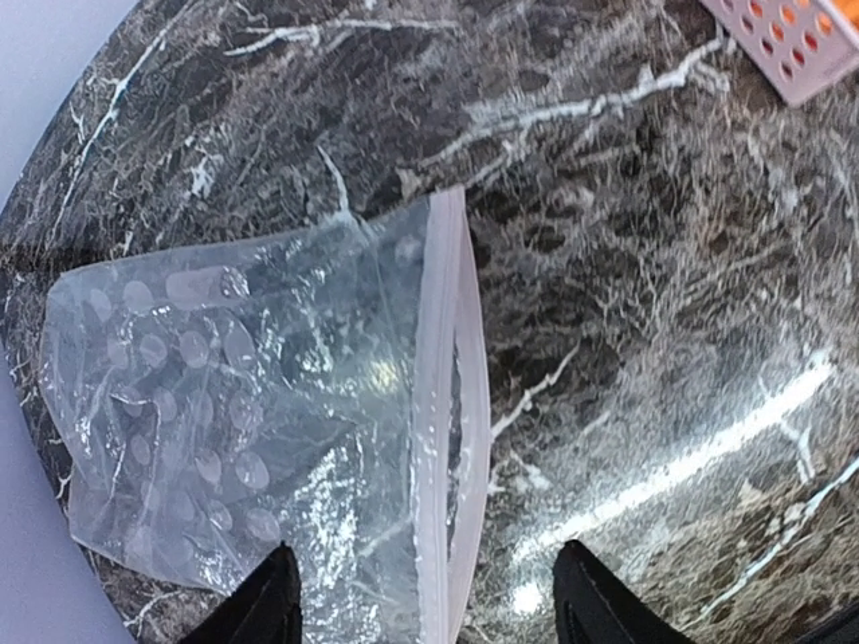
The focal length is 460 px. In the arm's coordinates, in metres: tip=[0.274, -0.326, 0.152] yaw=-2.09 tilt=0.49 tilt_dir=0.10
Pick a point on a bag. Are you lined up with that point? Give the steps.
Bag: pixel (251, 395)
Spot straight below the gripper: (508, 423)
Gap right in the image ≈ -0.156 m
Gap up in the image ≈ 0.007 m
Image right, in the arm's axes = (cos(yaw), sin(yaw)) = (cos(-2.09), sin(-2.09)) = (-0.496, -0.868)
Image up, in the arm's axes = (-sin(yaw), cos(yaw)) = (0.868, -0.496)
Move = gap right * image right + gap up * image up = -0.156 * (-0.496, -0.868) + 0.007 * (0.868, -0.496) = (0.083, 0.132) m
Goal = tip + move = (0.274, -0.326) + (0.083, 0.132) = (0.357, -0.194) m
Distance to move = sqrt(0.083^2 + 0.132^2) = 0.156 m
Lined up (within 0.02 m)? 0.156 >= 0.02, so no
